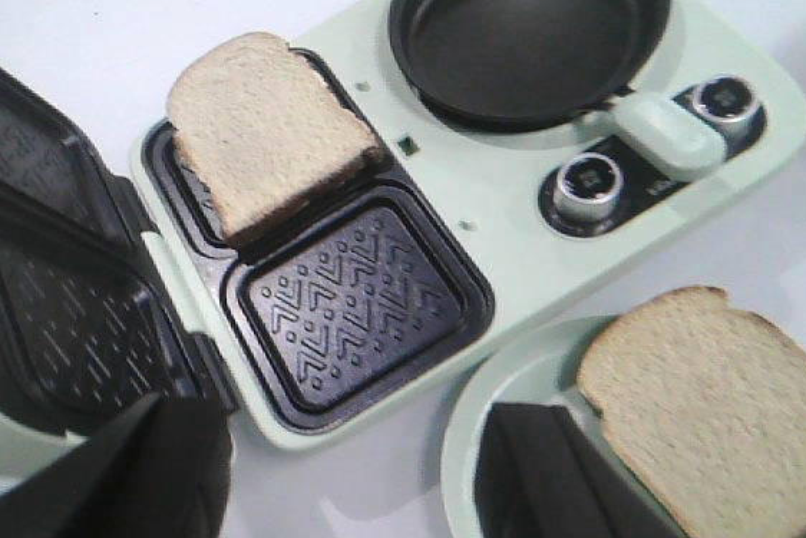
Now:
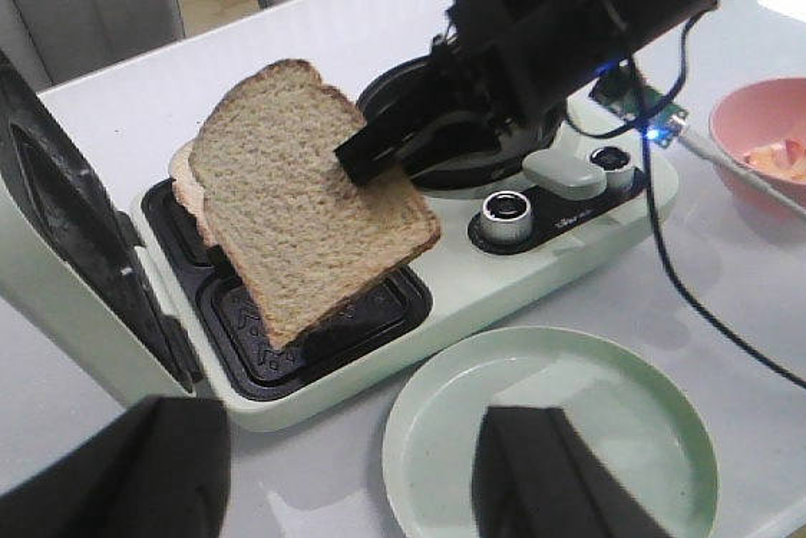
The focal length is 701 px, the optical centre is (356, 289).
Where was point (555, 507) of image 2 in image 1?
on the gripper
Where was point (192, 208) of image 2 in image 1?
[203, 169]
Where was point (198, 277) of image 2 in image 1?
[220, 264]
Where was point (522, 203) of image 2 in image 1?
[611, 174]
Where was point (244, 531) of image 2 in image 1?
out of view
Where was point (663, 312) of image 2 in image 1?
[767, 277]
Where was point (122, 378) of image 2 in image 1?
hidden
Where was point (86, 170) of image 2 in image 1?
[72, 136]
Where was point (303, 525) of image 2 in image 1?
out of view
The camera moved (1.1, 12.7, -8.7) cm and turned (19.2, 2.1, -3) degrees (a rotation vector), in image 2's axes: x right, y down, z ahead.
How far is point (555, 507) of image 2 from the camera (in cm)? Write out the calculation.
Same point in image 1: it moves with the camera, so can't triangulate
Depth by eye ≈ 8.8 cm
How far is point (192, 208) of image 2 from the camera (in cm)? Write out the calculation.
Same point in image 1: (203, 169)
Lens distortion: small
Corrected for the turn = (203, 169) rotated by (-19.2, -2.1, 3) degrees = (176, 397)
Shift in y = 397 − 208 = 189 px
Pixels from centre = 397 − 289 = 108 px
Depth = (focal length × move down − pixels from centre × move ahead) ÷ shift = (701 × 12.7 − 108 × (-8.7)) ÷ 189 = (8902.7 − (-939.6)) ÷ 189 = 9842.3 ÷ 189 = 52.1 cm
